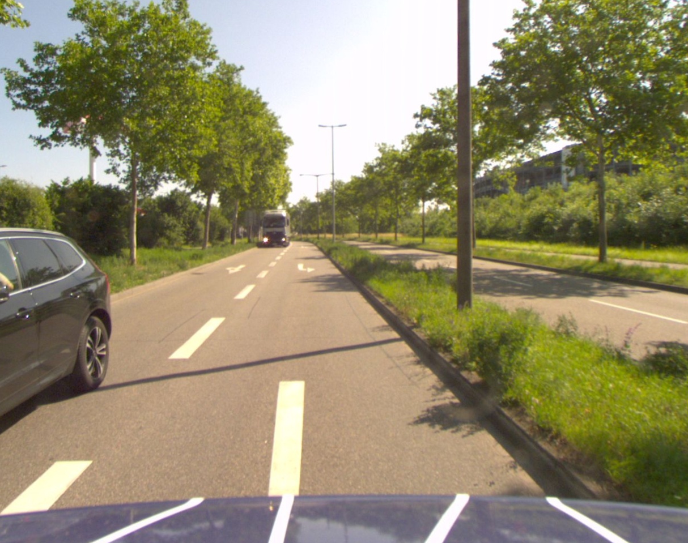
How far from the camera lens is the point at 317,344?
7.71m

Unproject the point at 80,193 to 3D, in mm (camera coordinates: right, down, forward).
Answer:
(-16995, -4960, 31010)

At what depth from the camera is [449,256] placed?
108 feet

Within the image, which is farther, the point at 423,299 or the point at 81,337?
the point at 423,299

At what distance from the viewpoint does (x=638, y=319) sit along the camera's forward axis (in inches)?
416

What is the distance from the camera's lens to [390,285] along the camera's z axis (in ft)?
41.2

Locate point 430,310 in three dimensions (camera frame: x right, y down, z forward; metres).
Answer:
(1.36, 0.62, 8.87)

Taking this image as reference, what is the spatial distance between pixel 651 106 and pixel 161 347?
1619 centimetres

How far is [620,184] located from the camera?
1869 inches

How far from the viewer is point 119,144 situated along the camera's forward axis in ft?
64.8

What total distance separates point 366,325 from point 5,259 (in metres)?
6.10

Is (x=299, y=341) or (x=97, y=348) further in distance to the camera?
(x=299, y=341)

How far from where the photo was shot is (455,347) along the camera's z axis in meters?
5.94

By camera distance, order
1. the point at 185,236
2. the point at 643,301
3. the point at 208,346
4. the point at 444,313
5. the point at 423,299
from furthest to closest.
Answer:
the point at 185,236
the point at 643,301
the point at 423,299
the point at 444,313
the point at 208,346

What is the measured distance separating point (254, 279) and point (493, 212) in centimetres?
5639

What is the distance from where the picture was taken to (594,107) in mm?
21009

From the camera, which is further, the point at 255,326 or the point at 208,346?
the point at 255,326

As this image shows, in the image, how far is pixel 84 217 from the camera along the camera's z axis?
1183 inches

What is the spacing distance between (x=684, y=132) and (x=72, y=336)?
19186 mm

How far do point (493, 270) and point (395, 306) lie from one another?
1483cm

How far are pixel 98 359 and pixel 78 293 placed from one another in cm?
76

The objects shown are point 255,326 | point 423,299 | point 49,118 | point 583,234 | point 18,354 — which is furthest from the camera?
point 583,234

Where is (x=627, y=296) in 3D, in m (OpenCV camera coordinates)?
(6.95, 0.58, 13.91)
